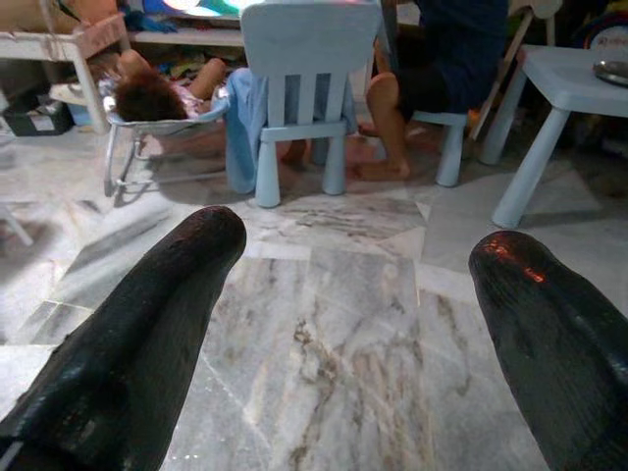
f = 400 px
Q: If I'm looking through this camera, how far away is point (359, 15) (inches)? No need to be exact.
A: about 40 in
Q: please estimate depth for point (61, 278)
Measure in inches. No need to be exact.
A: about 43 in
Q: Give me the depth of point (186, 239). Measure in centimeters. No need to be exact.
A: about 9 cm
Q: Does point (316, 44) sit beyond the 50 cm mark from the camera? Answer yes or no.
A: yes
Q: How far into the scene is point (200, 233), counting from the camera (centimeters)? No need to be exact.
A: about 9 cm
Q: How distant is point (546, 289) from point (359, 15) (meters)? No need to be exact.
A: about 1.10 m
